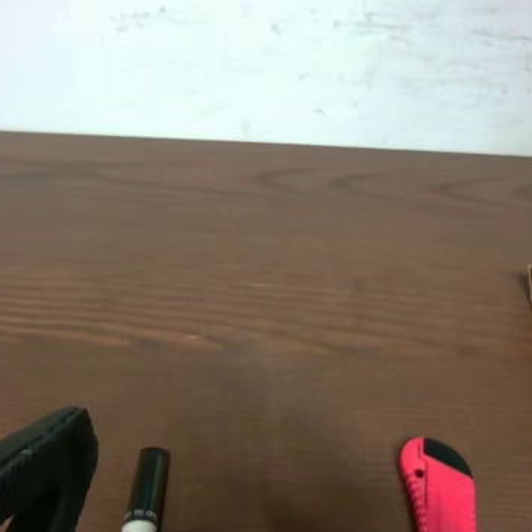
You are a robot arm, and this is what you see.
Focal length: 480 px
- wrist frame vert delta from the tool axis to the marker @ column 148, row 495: 127mm down
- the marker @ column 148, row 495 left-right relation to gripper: Left
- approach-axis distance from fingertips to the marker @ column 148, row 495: 85mm
